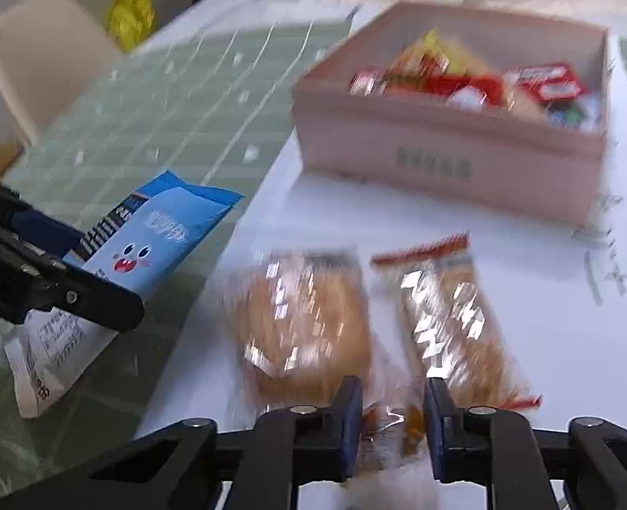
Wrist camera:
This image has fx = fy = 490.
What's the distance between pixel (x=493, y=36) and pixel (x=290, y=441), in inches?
16.3
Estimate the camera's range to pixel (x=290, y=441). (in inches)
3.2
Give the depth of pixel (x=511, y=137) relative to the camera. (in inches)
9.8
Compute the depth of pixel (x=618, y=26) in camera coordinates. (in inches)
19.7
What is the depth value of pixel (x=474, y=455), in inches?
3.3
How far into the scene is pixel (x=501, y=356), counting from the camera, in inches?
7.8
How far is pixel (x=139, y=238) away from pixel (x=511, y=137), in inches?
8.1
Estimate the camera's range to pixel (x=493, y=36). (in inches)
15.2
